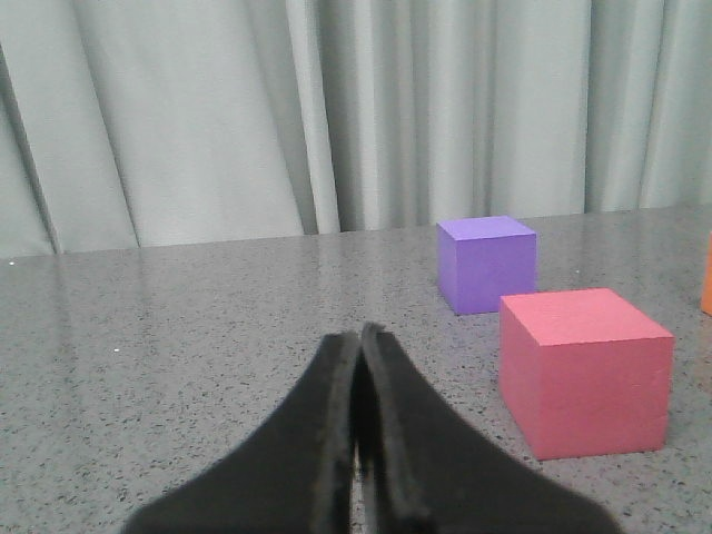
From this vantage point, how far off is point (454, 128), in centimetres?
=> 64.8 centimetres.
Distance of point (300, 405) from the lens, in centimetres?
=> 8.1 centimetres.
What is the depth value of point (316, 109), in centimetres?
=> 62.7 centimetres.
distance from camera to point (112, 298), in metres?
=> 0.498 metres.
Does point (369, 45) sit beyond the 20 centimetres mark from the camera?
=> Yes.
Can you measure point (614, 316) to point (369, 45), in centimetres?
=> 44.9 centimetres.
